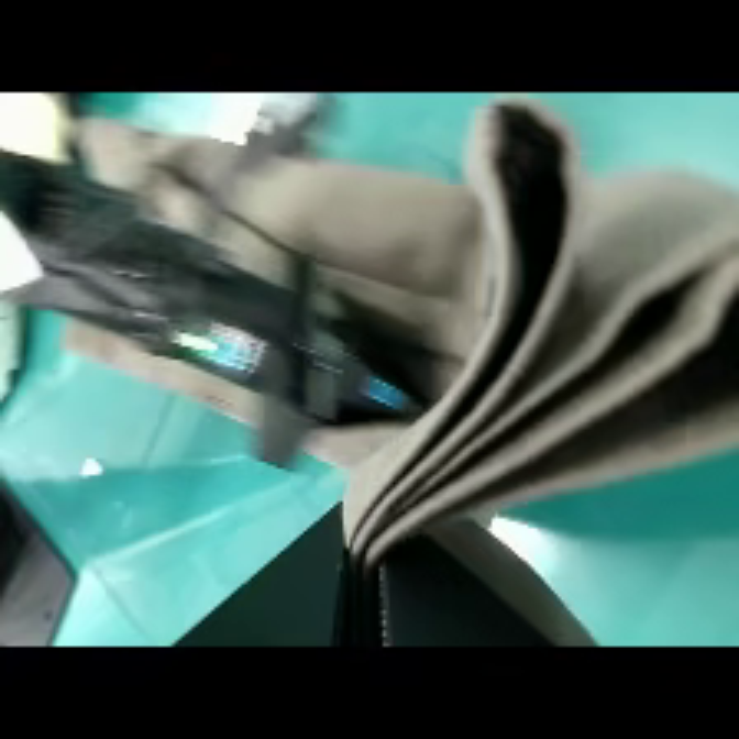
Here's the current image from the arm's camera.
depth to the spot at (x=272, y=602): 0.117 metres
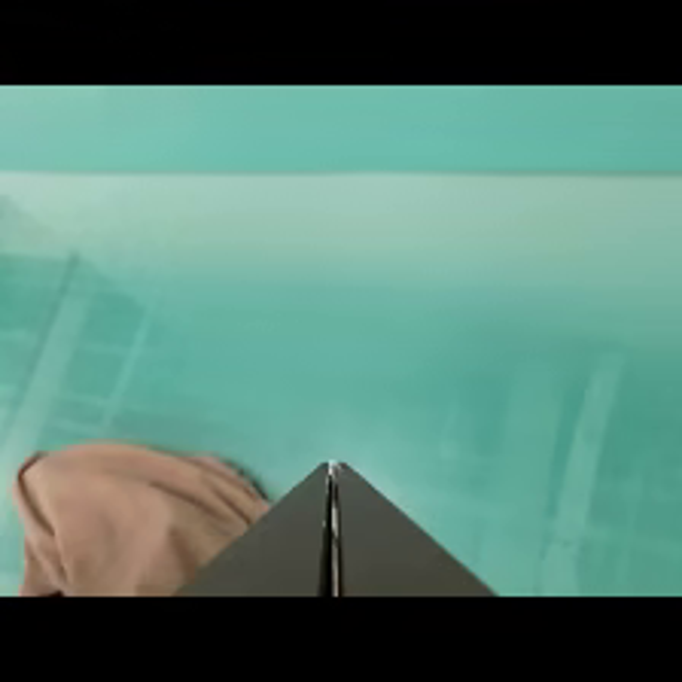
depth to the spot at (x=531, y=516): 0.529 metres
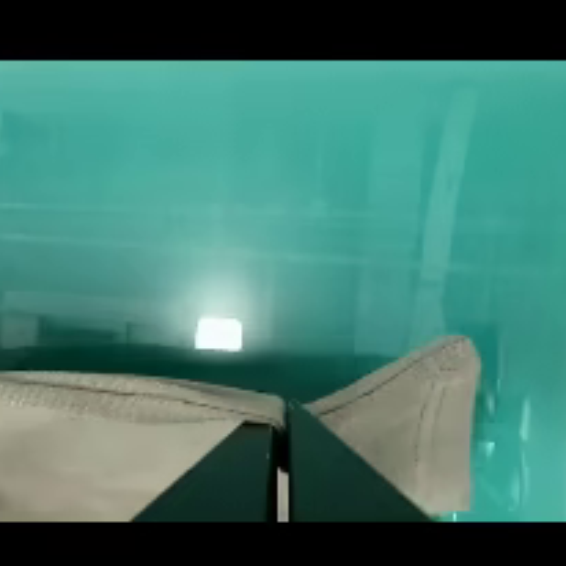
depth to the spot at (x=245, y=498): 0.110 metres
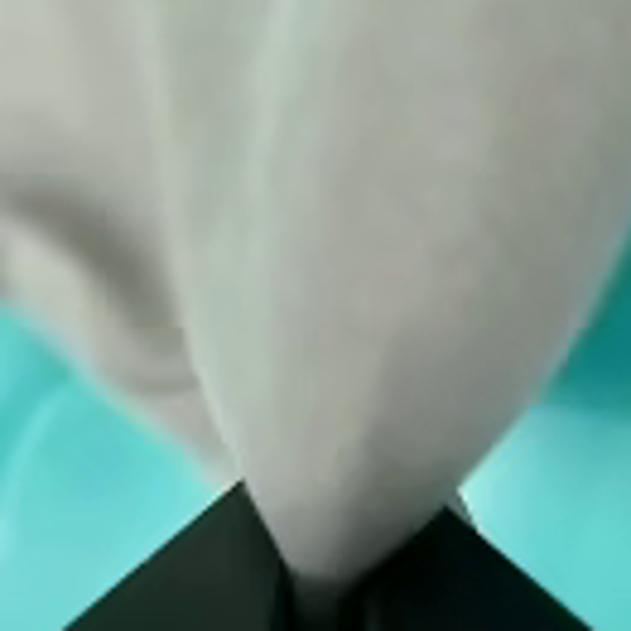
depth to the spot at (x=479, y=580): 0.122 metres
